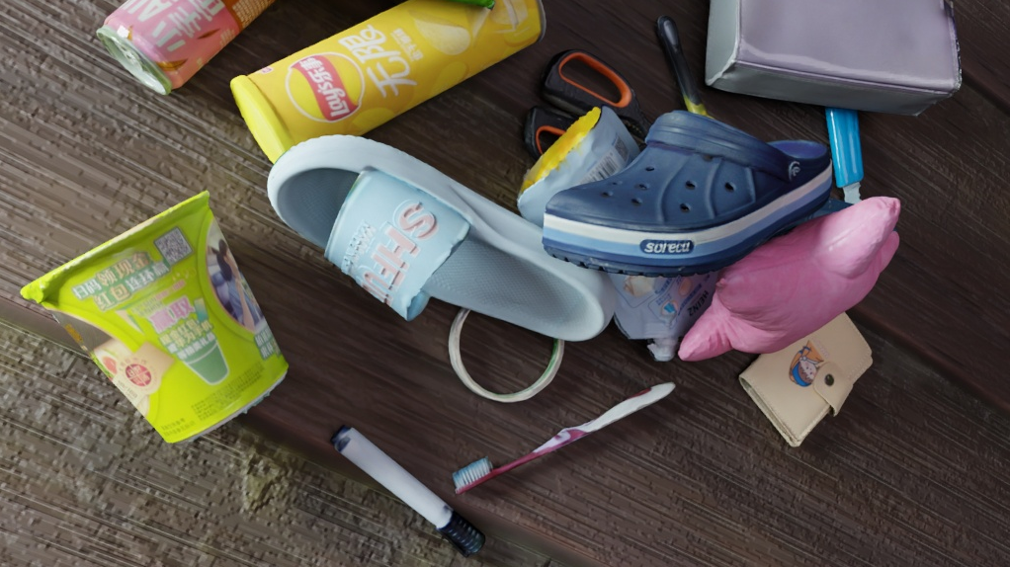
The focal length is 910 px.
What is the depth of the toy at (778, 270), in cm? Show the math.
Edges: (677, 352), (898, 234)
Actual size across the line of sight ≈ 18.3 cm
Apparent size = √((898 - 677)² + (352 - 234)²) = 251 px
Distance = focal length × actual size / apparent size = 910 × 18.3 / 251 = 66.3 cm
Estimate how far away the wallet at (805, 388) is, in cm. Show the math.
Edges: (762, 413), (861, 333)
Actual size across the line of sight ≈ 10.8 cm
Apparent size = √((861 - 762)² + (413 - 333)²) = 127 px
Distance = focal length × actual size / apparent size = 910 × 10.8 / 127 = 77.4 cm
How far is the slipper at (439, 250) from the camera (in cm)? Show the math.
Edges: (277, 160), (591, 338)
Actual size across the line of sight ≈ 23.9 cm
Apparent size = √((591 - 277)² + (338 - 160)²) = 361 px
Distance = focal length × actual size / apparent size = 910 × 23.9 / 361 = 60.2 cm
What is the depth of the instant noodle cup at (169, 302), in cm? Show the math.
Edges: (112, 239), (213, 430)
Actual size across the line of sight ≈ 12.9 cm
Apparent size = √((213 - 112)² + (430 - 239)²) = 216 px
Distance = focal length × actual size / apparent size = 910 × 12.9 / 216 = 54.3 cm
